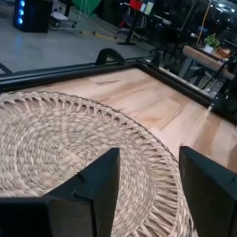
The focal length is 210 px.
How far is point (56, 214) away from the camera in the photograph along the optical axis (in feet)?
0.123

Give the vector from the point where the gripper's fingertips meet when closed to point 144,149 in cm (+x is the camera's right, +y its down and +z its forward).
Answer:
(3.1, 3.7, 27.9)

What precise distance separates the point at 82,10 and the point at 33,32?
1663 millimetres

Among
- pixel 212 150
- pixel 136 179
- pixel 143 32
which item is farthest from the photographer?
pixel 143 32

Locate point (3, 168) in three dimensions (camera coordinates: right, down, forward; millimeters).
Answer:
(-136, 59, 260)

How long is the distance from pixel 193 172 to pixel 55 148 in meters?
0.259

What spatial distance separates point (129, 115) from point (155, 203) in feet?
0.750

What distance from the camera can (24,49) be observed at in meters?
2.794

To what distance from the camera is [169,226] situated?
0.876 feet

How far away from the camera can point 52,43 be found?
336.1 cm

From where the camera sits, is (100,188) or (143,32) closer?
(100,188)

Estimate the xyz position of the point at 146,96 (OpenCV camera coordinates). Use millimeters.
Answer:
(81, -61, 609)

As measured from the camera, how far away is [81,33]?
4.357m

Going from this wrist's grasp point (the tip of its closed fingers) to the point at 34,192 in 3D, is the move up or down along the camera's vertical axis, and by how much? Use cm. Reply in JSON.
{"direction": "down", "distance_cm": 6.4}

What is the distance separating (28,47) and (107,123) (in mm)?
2940

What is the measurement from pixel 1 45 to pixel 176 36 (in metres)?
2.732

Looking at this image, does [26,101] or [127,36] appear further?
[127,36]

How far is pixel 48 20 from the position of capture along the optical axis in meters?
3.625

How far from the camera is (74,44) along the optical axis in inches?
144.09

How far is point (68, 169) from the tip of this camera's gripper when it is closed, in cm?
20.6

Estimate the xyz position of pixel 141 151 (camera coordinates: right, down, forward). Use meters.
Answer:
(0.041, 0.058, 0.380)

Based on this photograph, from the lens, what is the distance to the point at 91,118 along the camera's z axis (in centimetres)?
41.0

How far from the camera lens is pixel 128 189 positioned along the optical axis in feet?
0.968

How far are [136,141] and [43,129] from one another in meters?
0.162

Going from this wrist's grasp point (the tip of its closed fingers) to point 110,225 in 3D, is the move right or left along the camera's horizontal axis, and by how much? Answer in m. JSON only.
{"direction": "left", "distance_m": 0.020}

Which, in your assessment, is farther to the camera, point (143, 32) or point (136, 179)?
point (143, 32)

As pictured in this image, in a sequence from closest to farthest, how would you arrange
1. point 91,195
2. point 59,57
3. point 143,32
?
point 91,195, point 59,57, point 143,32
